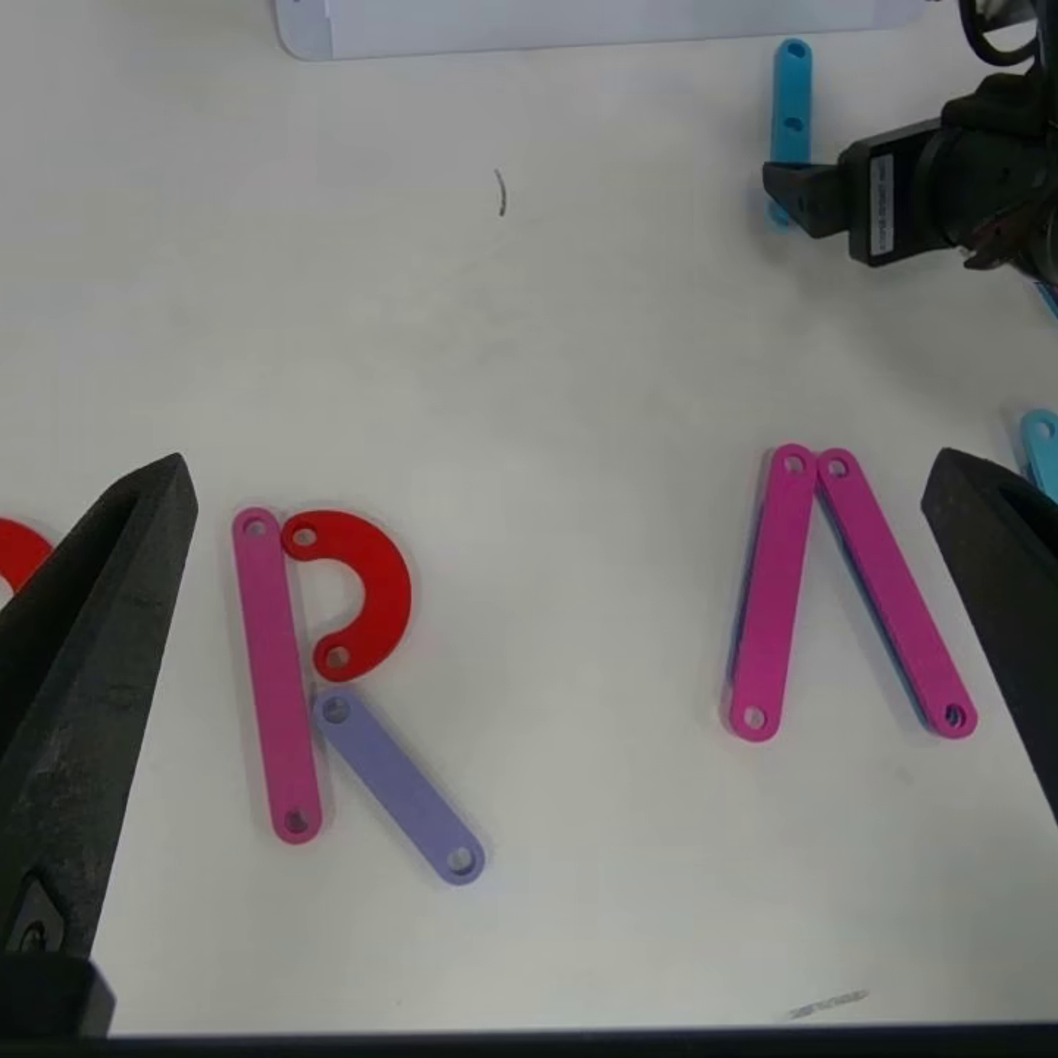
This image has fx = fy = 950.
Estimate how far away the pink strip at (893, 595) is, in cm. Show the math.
Physical size ~ 13.2 cm
Edges: (826, 451), (960, 739)
Apparent size = sqrt((960 - 826)**2 + (739 - 451)**2) = 318 px
Distance from the camera = focal length * physical size / apparent size = 950 * 13.2 / 318 = 39.4 cm
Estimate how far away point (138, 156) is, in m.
0.45
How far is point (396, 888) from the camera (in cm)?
34.2
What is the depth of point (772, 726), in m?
0.37
